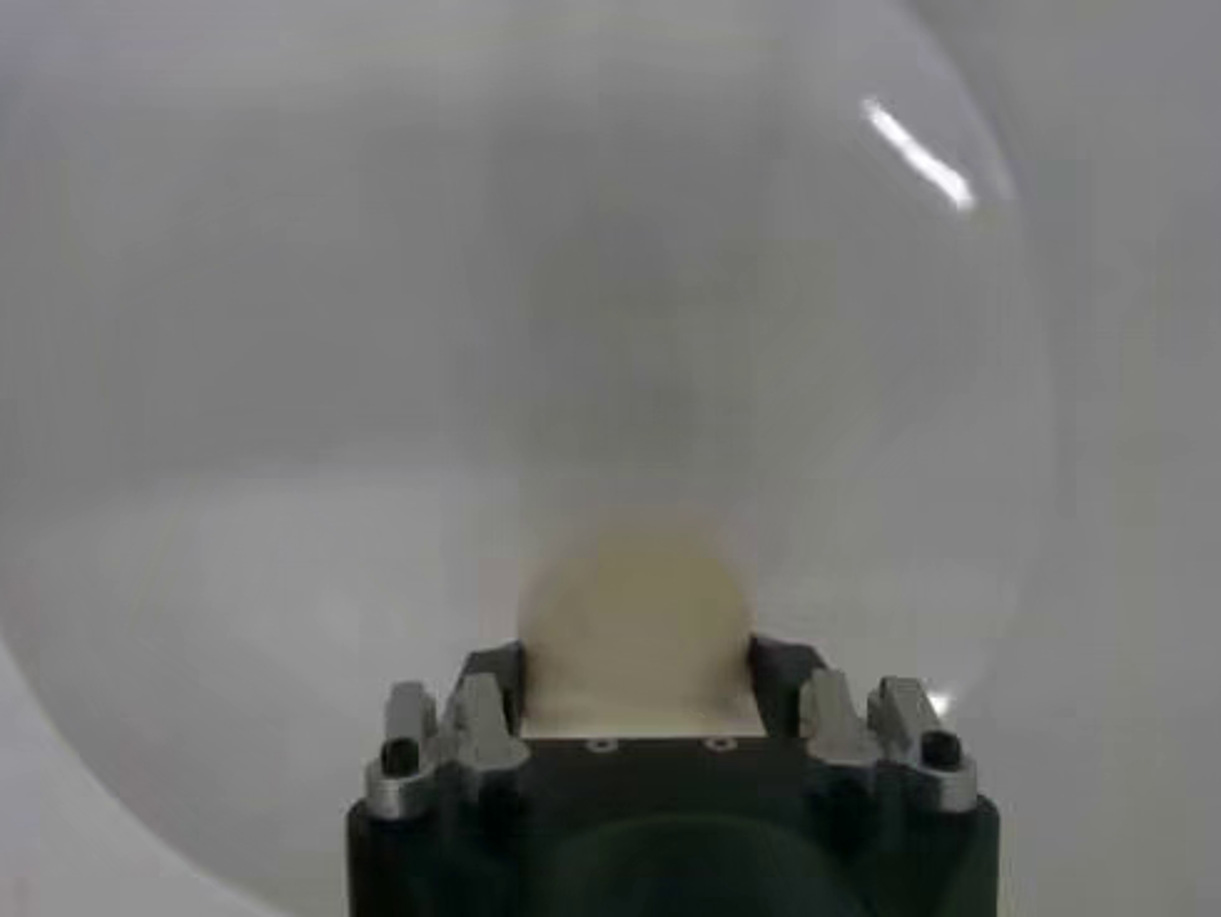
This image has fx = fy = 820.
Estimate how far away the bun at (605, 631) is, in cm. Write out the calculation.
Real span ≈ 6.4 cm
Edges: (519, 631), (751, 631)
Apparent span = 751 − 519 = 232 px
Depth = focal length × real span / apparent span = 820 × 6.4 / 232 = 22.6 cm
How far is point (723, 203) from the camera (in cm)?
25.2
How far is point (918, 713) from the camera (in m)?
0.174
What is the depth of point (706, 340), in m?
0.256
